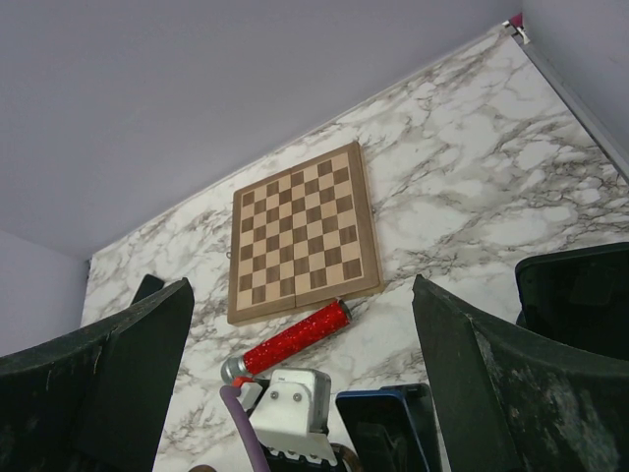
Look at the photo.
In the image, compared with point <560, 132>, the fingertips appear lower.
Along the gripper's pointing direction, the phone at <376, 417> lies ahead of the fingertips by 29 mm.
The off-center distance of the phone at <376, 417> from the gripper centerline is 66 mm to the right.
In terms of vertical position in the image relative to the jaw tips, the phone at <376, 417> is further down.
